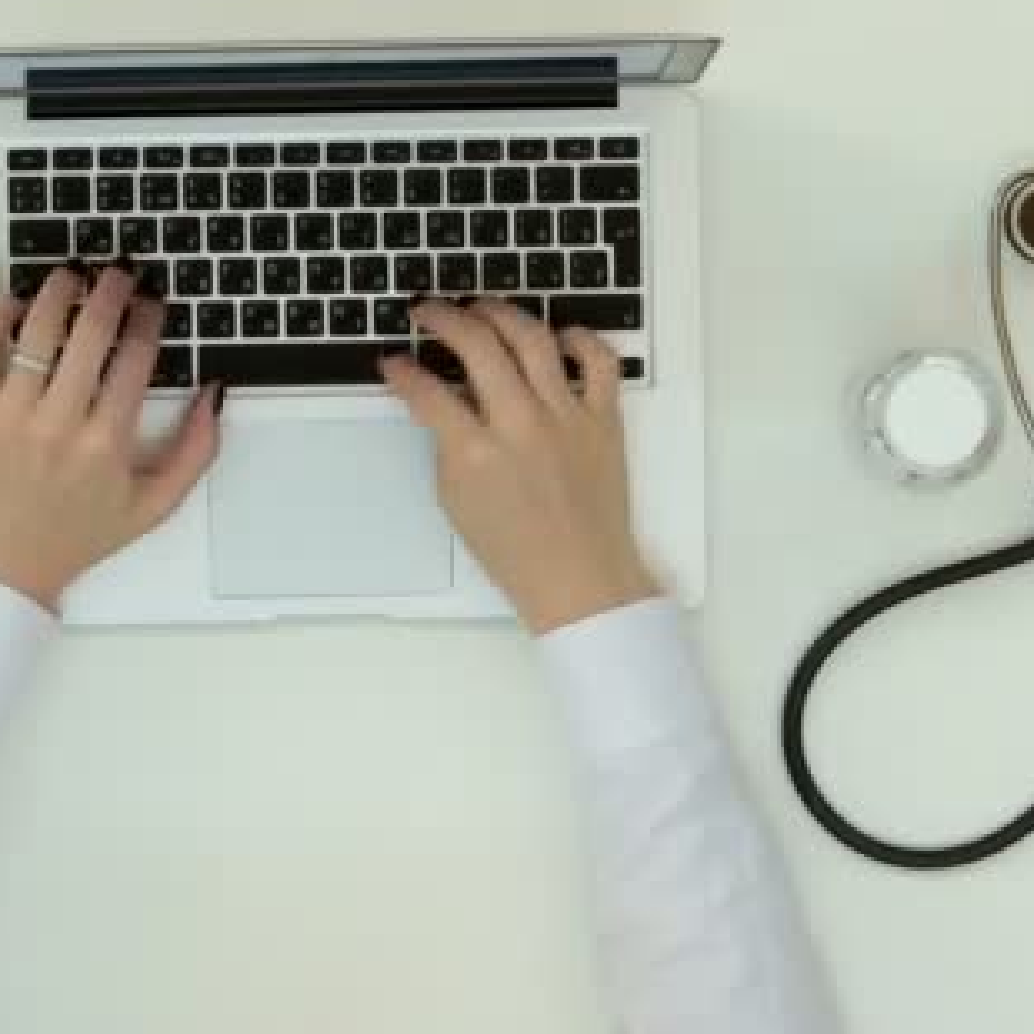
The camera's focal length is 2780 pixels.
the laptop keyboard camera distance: 119.5 centimetres
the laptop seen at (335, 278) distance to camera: 119.5 centimetres
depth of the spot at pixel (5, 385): 119.7 centimetres
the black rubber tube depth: 119.9 centimetres
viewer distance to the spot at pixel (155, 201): 119.4 centimetres
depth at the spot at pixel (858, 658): 122.3 centimetres
